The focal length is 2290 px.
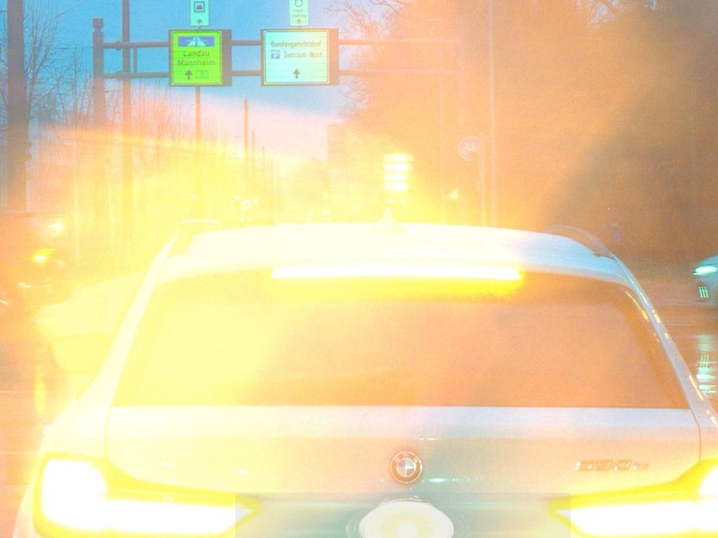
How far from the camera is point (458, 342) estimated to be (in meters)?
4.93

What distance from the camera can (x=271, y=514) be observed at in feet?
16.0

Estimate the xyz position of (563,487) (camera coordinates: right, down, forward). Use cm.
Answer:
(43, 46, 486)

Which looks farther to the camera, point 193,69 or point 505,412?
point 193,69

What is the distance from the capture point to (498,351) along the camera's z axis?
16.1 feet

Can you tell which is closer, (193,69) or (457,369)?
(457,369)

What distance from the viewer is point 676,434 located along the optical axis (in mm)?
4929

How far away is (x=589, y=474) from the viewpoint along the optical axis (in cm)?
491

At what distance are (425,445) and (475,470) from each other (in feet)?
0.39

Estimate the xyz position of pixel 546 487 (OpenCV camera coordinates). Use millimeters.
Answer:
(397, 461, 4879)

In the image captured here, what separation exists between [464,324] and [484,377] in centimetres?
12

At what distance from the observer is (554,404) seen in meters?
4.92

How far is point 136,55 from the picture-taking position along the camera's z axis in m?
68.9

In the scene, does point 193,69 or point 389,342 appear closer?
point 389,342

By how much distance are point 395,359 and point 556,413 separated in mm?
362

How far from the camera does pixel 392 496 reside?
488 cm

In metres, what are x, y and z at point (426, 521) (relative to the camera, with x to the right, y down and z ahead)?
(0.14, 0.53, 4.87)

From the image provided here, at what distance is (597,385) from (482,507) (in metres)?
0.35

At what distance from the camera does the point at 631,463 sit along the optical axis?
4.89 metres

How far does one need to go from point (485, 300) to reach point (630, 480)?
49 cm

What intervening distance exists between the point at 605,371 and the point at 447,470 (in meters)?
0.40
